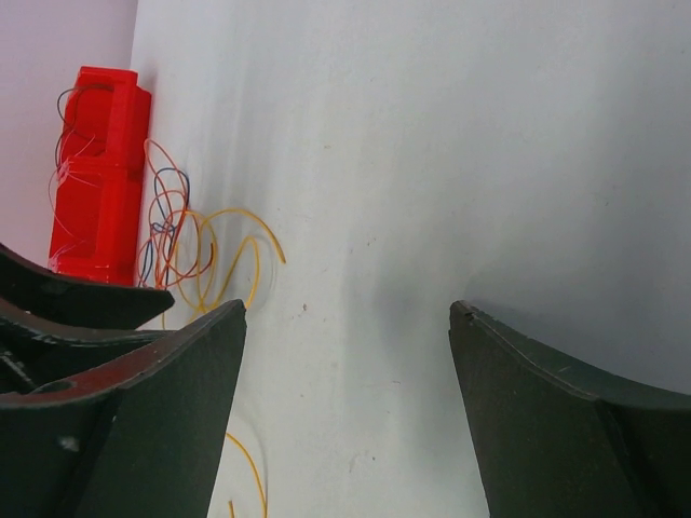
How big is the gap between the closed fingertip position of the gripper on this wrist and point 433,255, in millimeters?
40

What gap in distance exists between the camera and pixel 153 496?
82mm

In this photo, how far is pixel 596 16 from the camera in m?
0.123

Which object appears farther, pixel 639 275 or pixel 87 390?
pixel 639 275

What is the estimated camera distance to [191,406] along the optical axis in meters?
0.100

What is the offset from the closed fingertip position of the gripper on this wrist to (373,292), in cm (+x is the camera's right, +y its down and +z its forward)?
(1.1, -0.3, 3.7)

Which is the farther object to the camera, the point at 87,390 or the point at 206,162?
the point at 206,162

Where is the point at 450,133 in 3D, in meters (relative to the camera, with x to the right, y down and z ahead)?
(0.038, -0.049, 0.161)

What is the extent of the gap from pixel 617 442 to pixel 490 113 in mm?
120

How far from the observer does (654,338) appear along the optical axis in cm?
10.5

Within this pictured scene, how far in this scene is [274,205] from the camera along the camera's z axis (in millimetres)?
262

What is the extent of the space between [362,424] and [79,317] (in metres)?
0.222

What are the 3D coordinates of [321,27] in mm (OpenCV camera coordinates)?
(-17, -135, 241)

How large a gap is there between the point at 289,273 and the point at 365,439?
10.0cm

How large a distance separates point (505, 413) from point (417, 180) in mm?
102

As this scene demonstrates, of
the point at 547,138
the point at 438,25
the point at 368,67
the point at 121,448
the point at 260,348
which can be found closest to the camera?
the point at 121,448

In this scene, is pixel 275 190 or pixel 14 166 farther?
pixel 14 166

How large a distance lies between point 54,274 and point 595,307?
311 millimetres

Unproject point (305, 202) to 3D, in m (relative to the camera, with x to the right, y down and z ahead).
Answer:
(-0.025, -0.033, 0.235)

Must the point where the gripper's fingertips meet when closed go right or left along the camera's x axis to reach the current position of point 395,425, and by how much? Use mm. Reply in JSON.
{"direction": "right", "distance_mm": 19}

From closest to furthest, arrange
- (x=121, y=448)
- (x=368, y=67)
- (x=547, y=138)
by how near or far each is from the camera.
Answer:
1. (x=121, y=448)
2. (x=547, y=138)
3. (x=368, y=67)

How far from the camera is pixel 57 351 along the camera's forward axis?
0.204 meters

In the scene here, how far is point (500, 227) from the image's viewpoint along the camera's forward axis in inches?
5.56

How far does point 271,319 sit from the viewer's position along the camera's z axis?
252 millimetres

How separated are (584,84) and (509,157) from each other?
29mm

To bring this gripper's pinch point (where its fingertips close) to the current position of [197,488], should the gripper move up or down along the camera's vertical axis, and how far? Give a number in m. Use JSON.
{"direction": "down", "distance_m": 0.039}

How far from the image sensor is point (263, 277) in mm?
264
